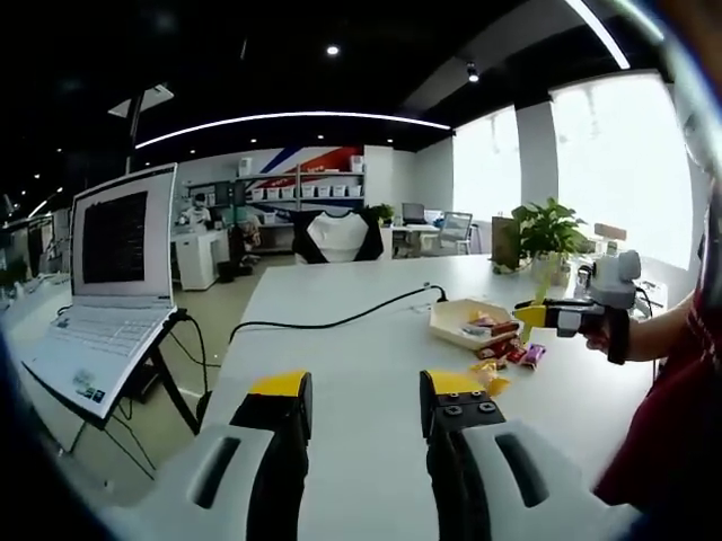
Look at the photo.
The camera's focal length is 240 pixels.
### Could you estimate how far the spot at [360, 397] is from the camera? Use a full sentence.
The spot at [360, 397] lies at roughly 1.0 ft from the camera.

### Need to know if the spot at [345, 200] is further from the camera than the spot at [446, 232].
Yes

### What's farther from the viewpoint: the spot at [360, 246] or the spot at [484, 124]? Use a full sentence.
Out of the spot at [360, 246] and the spot at [484, 124], the one further from the camera is the spot at [484, 124].

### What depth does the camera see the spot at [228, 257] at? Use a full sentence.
The estimated depth of the spot at [228, 257] from the camera is 11.2 ft.

